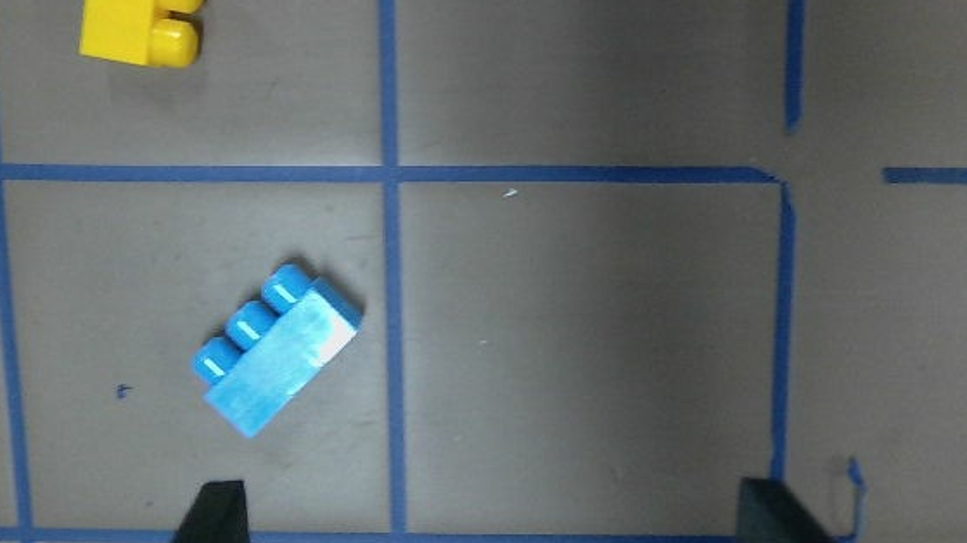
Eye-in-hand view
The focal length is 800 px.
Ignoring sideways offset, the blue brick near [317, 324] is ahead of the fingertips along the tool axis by 0.30 m.
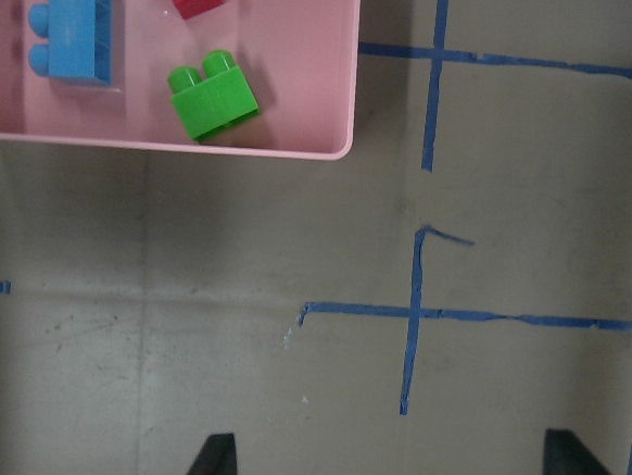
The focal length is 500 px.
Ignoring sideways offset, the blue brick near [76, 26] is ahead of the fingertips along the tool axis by 0.27 m.
